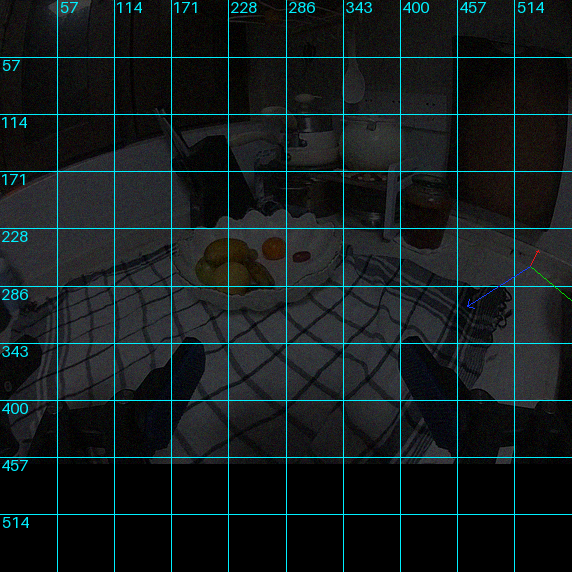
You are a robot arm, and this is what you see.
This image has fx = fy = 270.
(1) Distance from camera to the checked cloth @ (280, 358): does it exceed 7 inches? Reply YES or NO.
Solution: YES.
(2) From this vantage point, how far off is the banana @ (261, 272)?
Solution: 16.6 inches.
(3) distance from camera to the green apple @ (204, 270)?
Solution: 16.6 inches.
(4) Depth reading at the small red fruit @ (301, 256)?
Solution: 19.4 inches.
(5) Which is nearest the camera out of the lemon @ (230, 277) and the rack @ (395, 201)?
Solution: The lemon.
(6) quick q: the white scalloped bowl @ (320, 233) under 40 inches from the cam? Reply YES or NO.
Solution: YES.
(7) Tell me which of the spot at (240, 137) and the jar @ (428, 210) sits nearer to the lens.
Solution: The jar @ (428, 210).
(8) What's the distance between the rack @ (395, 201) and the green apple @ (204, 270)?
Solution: 15.5 inches.
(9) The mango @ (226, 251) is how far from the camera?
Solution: 16.3 inches.
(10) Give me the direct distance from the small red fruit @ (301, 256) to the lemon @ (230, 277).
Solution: 6.0 inches.
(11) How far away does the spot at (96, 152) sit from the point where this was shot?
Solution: 21.0 inches.
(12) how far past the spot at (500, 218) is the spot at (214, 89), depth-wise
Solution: 9.2 inches.
